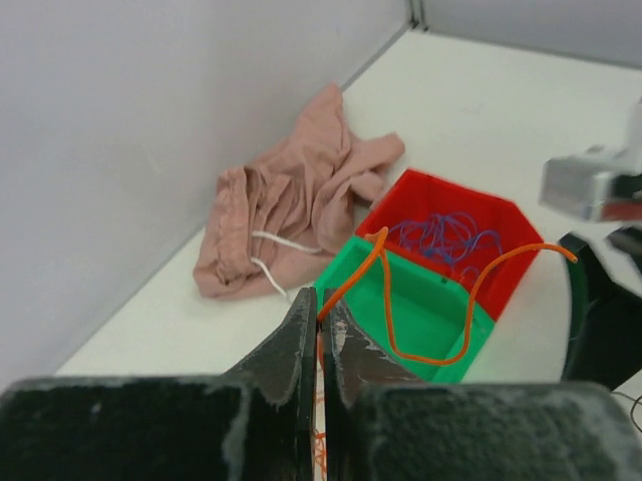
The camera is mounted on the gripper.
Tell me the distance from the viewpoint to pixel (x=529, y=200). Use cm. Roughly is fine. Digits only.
57
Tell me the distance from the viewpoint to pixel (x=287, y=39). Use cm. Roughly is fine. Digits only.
71
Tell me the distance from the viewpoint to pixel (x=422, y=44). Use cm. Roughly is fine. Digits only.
84
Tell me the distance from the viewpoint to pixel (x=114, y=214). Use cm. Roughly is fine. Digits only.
62
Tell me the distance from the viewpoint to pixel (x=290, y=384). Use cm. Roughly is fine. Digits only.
7
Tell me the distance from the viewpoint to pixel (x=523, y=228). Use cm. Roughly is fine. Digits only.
48
